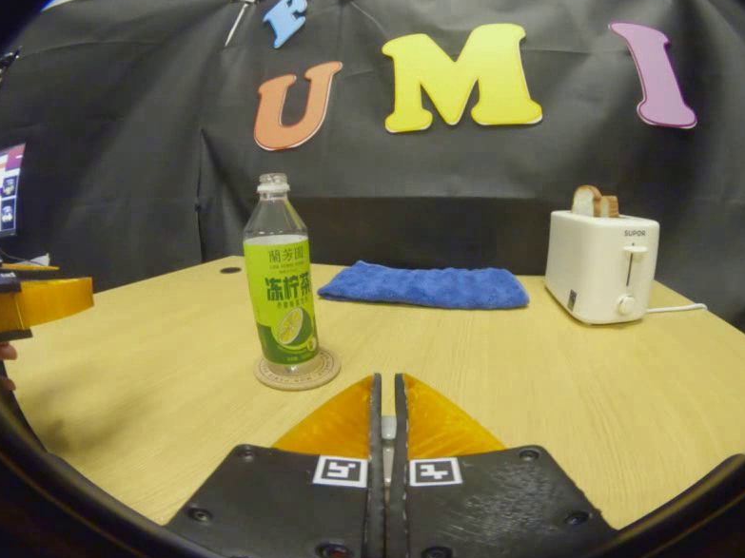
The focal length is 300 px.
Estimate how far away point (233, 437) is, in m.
0.159
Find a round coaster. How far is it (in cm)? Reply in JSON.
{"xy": [303, 381], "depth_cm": 24.8}
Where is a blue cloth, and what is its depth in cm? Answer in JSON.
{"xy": [455, 289], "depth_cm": 49.6}
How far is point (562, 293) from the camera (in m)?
0.429
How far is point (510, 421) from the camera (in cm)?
18.9
